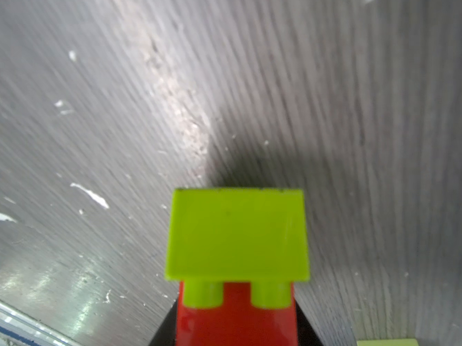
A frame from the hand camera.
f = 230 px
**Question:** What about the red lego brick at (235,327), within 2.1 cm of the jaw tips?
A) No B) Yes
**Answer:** A) No

